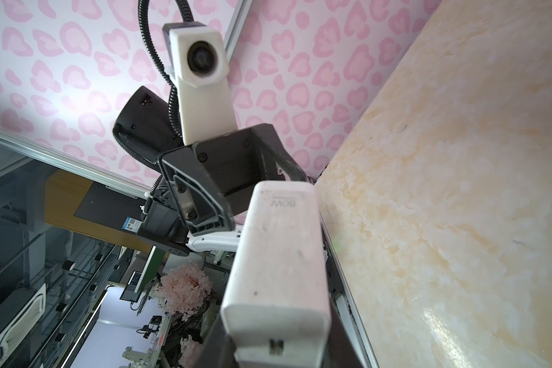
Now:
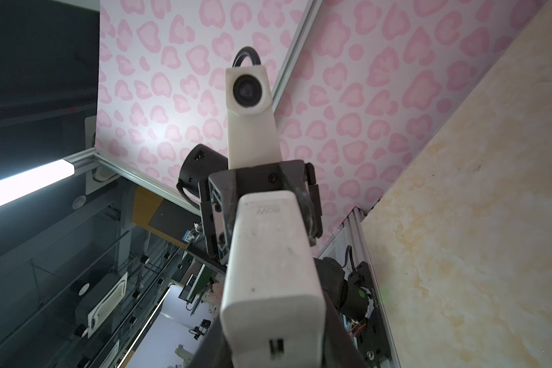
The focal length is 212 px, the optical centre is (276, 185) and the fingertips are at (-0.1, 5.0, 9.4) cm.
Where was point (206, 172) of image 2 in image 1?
[154, 126]
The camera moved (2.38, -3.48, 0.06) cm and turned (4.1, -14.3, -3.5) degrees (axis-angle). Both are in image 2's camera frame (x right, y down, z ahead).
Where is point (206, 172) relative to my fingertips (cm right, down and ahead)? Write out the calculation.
In image 1: (154, 126)
Lens distortion: small
With the camera's turn undone = (154, 126) rotated by (-4.1, 14.3, 3.5) degrees = (221, 142)
Disparity in y = 142 - 172 = -30 px
Pixels from centre = 142 - 185 = -43 px
Depth = (focal length * move down - pixels from centre * move ahead) / disparity = (212 * (-3.48) - (-43) * 0.06) / (-30) = (-737.76 - (-2.58)) / (-30) = -735.18 / (-30) = 24.5 cm
Right of the camera: about -8.1 cm
Down from the camera: about -1.3 cm
Offset = (right, down, depth) - fingertips = (-8.1, -1.3, 24.5) - (-0.1, 5.0, 9.4) = (-8.0, -6.3, 15.1) cm
Between the fingers? no
